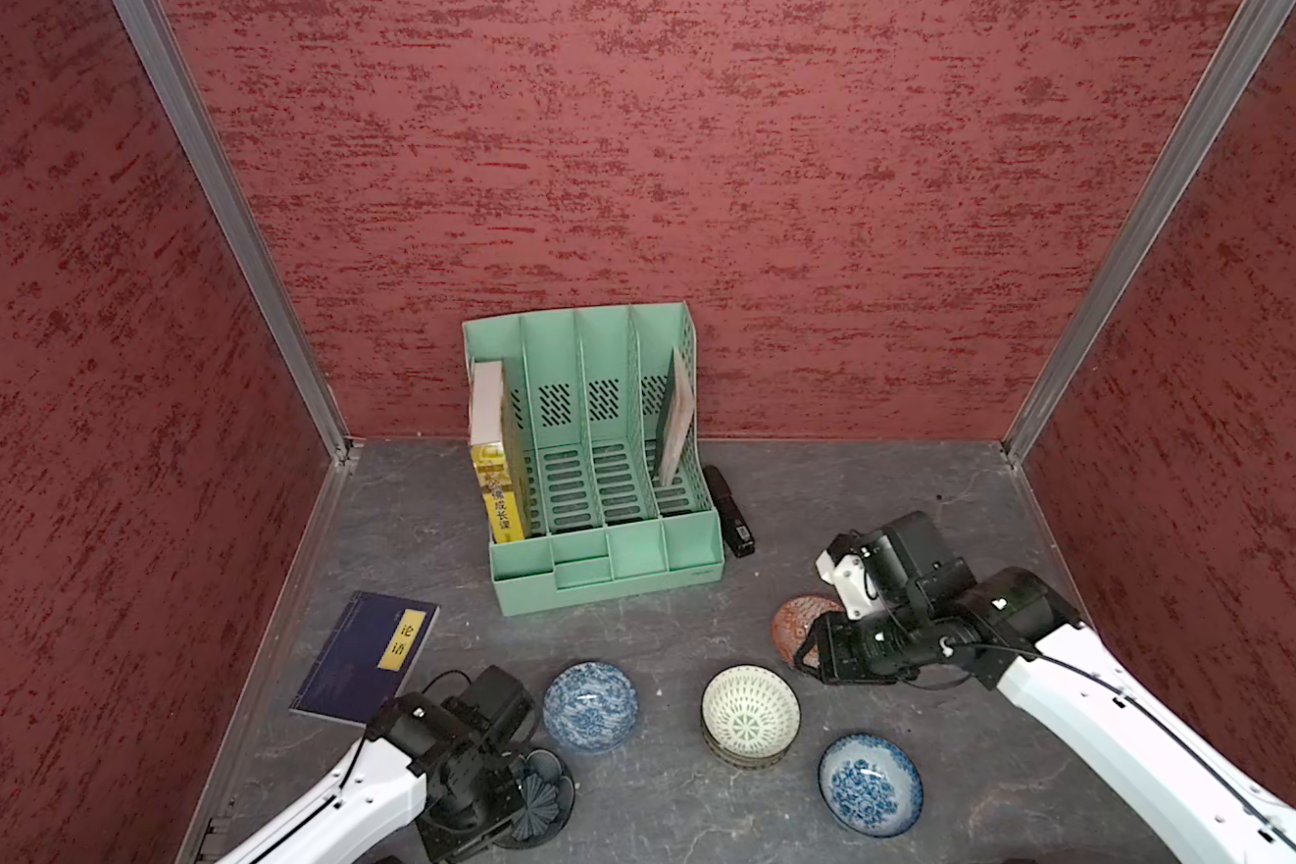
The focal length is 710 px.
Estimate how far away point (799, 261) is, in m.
1.000
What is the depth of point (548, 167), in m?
0.895
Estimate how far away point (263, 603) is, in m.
1.041
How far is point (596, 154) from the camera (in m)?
0.882
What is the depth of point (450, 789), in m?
0.587
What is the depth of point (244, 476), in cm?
99.0
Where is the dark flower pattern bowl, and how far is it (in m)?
(544, 781), 0.844 m
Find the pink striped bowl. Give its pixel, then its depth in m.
(771, 760), 0.817 m
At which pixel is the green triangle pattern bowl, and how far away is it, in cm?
(750, 710), 88.4 cm
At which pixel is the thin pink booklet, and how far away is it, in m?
(683, 395), 1.040 m
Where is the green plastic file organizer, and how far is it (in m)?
(585, 389), 1.154 m
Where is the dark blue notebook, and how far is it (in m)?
(373, 652), 0.972 m
